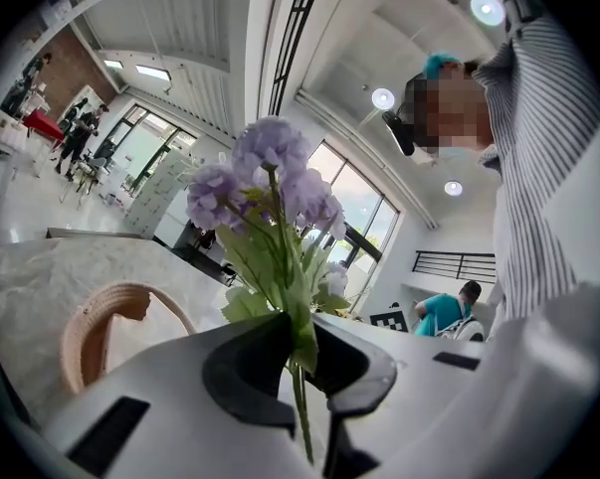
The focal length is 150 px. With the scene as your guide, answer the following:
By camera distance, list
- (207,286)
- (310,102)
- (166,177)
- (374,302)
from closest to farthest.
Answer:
(207,286) < (166,177) < (310,102) < (374,302)

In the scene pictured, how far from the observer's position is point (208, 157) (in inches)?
110.45

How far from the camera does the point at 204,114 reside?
2.42 metres

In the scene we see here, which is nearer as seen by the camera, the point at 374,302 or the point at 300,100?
the point at 300,100

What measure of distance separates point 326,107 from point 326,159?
1479 millimetres

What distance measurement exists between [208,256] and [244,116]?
105.45 inches

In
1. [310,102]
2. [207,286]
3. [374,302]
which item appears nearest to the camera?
[207,286]

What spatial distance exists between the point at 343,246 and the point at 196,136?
5060 millimetres

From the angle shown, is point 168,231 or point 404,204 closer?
point 168,231

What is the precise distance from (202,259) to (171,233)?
0.82m

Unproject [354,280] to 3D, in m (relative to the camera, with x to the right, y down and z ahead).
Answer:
(1.687, 1.274, 4.403)

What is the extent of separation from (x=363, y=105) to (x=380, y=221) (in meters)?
3.70

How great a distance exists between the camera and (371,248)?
449.6 centimetres

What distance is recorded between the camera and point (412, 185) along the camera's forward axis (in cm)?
438.6

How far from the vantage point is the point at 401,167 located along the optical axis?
4.27m

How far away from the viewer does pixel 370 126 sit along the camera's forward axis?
12.613 feet

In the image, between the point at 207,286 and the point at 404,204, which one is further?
the point at 404,204

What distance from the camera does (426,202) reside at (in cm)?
458.7

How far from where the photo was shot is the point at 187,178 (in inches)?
92.21

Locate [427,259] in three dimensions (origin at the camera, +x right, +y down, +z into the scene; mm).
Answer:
(4317, 704, 4217)

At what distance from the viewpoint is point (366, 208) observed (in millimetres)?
4558

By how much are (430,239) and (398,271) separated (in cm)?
177.6

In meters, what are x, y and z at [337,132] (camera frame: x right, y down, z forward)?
(1.111, -3.073, 3.701)
